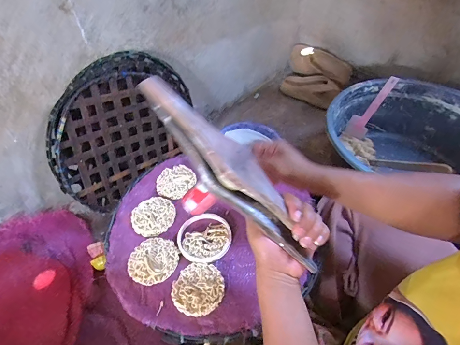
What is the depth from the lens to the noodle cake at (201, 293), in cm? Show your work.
Edge pixels: (197, 262), (197, 317)
Actual size parallel to the image plane ≈ 8.1 cm
Size in pixels = 317 - 262 = 55 px
Focal length ≈ 290 px
Depth = focal length * actual size / size in pixels = 290 * 8.1 / 55 = 42.7 cm
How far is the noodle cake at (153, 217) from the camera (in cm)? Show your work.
Edge pixels: (130, 216), (175, 216)
Actual size parallel to the image plane ≈ 8.1 cm
Size in pixels = 175 - 130 = 45 px
Depth = focal length * actual size / size in pixels = 290 * 8.1 / 45 = 52.2 cm
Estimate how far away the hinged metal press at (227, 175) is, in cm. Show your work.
Edge pixels: (141, 82), (315, 273)
Actual size parallel to the image plane ≈ 29.5 cm
Size in pixels = sqrt((315 - 141)^2 + (273 - 82)^2) = 258 px
Depth = focal length * actual size / size in pixels = 290 * 29.5 / 258 = 33.2 cm
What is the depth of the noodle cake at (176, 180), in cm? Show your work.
Edge pixels: (155, 181), (196, 181)
Actual size parallel to the image plane ≈ 8.0 cm
Size in pixels = 196 - 155 = 41 px
Depth = focal length * actual size / size in pixels = 290 * 8.0 / 41 = 56.6 cm
